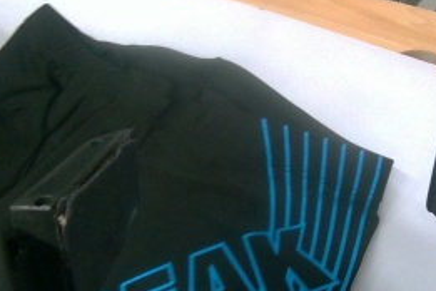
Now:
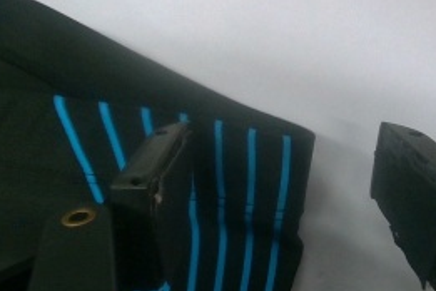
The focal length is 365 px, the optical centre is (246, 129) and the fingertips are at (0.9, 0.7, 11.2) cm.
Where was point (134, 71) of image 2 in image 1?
[290, 113]
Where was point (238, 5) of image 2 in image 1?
[347, 85]
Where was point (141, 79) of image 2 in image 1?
[293, 119]
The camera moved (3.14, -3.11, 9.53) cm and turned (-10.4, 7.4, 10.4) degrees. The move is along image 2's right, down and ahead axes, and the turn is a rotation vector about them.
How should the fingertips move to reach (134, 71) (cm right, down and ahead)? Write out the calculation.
Match in image 1: (290, 113)
Lens distortion: small
With the camera's turn undone = (290, 113) rotated by (10.4, -7.4, -10.4) degrees = (234, 42)
Disparity in x = 234 - 134 = 100 px
Pixels from centre = 234 - 246 = -12 px
Depth = (focal length × move right - pixels from centre × move ahead) / disparity = (365 × 3.14 - (-12) × 9.53) / 100 = (1146.1 - (-114.36)) / 100 = 1260.46 / 100 = 12.6 cm
Right of the camera = (x - centre x) × depth / focal length = (134 - 246) × 12.6 / 365 = -3.9 cm
Down from the camera = (y - centre y) × depth / focal length = (71 - 129) × 12.6 / 365 = -2.0 cm
Offset = (right, down, depth) - fingertips = (-3.9, -2.0, 12.6) - (0.9, 0.7, 11.2) = (-4.8, -2.7, 1.4) cm
Between the fingers? no
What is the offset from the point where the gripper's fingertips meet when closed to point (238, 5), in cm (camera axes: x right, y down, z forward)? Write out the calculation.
Match in image 1: (347, 85)
Lens distortion: small
With the camera's turn undone = (347, 85) rotated by (10.4, -7.4, -10.4) degrees = (285, 4)
Disparity in x = 285 - 238 = 47 px
Pixels from centre = 285 - 246 = 39 px
Depth = (focal length × move right - pixels from centre × move ahead) / disparity = (365 × 3.14 - 39 × 9.53) / 47 = (1146.1 - 371.67) / 47 = 774.43 / 47 = 16.5 cm
Right of the camera = (x - centre x) × depth / focal length = (238 - 246) × 16.5 / 365 = -0.4 cm
Down from the camera = (y - centre y) × depth / focal length = (5 - 129) × 16.5 / 365 = -5.6 cm
Offset = (right, down, depth) - fingertips = (-0.4, -5.6, 16.5) - (0.9, 0.7, 11.2) = (-1.3, -6.3, 5.3) cm
Between the fingers? no
